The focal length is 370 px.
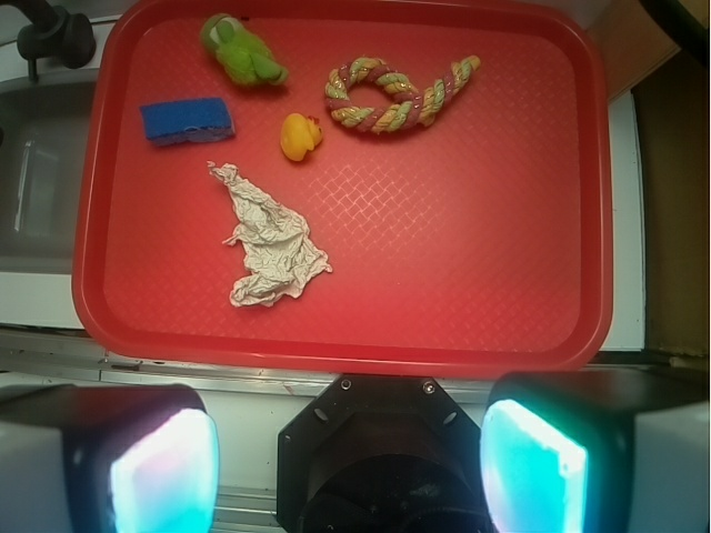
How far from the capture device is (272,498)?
279 mm

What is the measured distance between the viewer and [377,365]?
268 millimetres

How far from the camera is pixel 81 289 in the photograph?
276 mm

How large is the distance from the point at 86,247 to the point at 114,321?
6.3 cm

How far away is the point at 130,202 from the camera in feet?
0.961

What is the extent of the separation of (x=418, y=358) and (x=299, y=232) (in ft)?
0.426

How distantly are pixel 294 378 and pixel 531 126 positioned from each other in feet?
0.914

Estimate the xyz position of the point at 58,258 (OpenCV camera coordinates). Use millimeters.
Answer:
(-238, -12, 298)

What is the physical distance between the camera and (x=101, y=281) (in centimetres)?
28.8

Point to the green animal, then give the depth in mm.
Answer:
(241,51), 264 mm

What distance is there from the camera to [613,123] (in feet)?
0.952

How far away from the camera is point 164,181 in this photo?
29.4cm

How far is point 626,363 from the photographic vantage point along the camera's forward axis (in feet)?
0.917

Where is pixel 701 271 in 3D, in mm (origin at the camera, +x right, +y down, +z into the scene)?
(263, 0, 238)

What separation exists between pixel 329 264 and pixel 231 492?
0.195 meters
